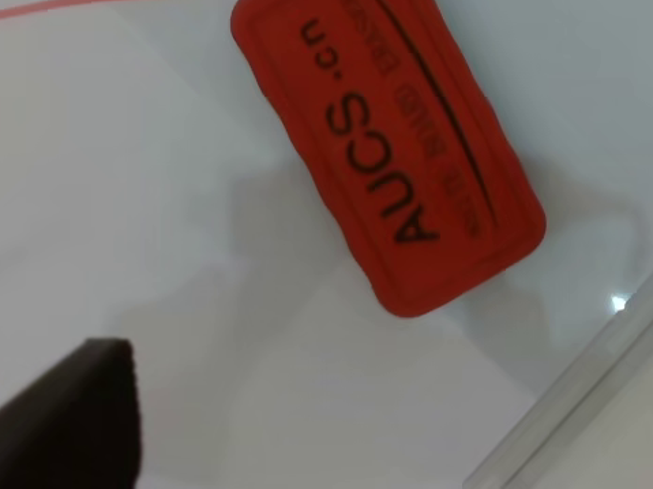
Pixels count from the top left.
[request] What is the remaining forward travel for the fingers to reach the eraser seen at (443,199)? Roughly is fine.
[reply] The eraser seen at (443,199): 13 cm.
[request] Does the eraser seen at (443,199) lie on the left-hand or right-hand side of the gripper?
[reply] From what I can see, right.
